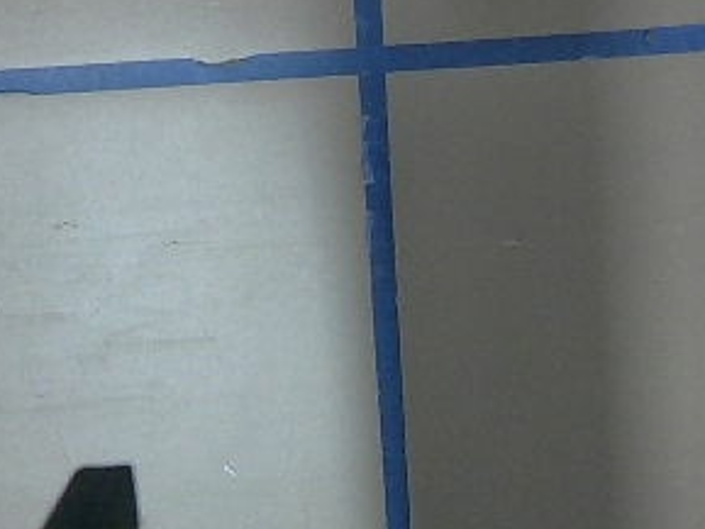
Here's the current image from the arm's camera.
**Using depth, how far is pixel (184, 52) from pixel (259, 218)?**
67 mm.

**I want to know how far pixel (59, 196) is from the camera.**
423 mm.

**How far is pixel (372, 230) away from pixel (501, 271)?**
52 mm.

